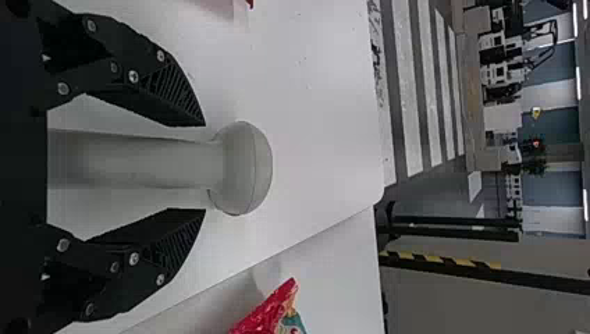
Do you think pixel <376, 281> or pixel <337, 130> is closer to the camera?
pixel <337, 130>

Give me the depth of pixel <477, 28>. Report lengths in cm.
564.0

Identify whichever of pixel <355, 223> and pixel <192, 313> lies farther from the camera.
pixel <355, 223>

depth from camera for pixel <416, 252>
Report lengths in cm.
220.1

How far is it from pixel <192, 313> over to pixel <477, 28> (cm)?
693.6

Depth to pixel <560, 219>, please. Report lengths in cm.
1147.9

